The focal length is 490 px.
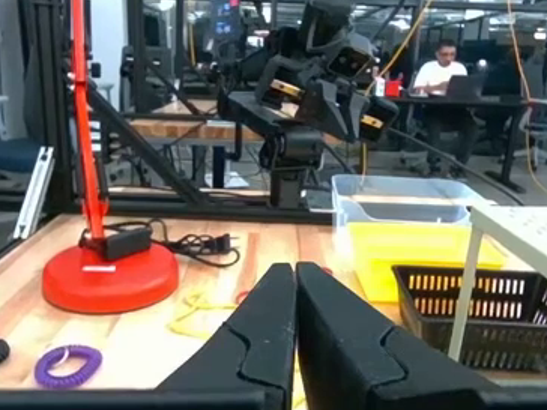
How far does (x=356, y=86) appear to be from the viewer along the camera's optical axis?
63.9 centimetres

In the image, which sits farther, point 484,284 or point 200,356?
point 484,284

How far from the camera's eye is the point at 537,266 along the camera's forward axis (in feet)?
0.950

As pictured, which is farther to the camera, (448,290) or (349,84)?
(349,84)

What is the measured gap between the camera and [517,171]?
4.710 m

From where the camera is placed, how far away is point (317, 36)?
636 mm

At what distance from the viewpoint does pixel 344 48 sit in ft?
1.984

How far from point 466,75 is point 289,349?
4.344 meters

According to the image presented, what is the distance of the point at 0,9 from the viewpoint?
11.390 feet

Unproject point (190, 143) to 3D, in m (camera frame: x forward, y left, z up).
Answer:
(1.822, 0.312, 0.230)

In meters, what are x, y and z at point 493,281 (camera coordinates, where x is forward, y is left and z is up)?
(0.507, -0.226, -0.079)

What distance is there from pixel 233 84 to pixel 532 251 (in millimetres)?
690

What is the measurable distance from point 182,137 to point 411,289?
4.618 feet

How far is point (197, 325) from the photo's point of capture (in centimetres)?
47.4

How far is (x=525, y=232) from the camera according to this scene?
1.066 ft

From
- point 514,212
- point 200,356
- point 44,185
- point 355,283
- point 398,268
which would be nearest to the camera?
point 200,356

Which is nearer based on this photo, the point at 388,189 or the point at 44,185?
the point at 44,185

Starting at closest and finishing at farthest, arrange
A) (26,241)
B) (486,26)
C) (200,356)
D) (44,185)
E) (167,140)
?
(200,356)
(26,241)
(44,185)
(167,140)
(486,26)

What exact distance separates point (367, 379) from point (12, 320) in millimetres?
487

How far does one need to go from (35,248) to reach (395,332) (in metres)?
0.647

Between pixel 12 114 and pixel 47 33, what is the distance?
3.024m

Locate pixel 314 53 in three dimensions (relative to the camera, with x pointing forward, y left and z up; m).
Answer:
(0.639, -0.053, 0.197)

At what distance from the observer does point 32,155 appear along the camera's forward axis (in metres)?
2.675
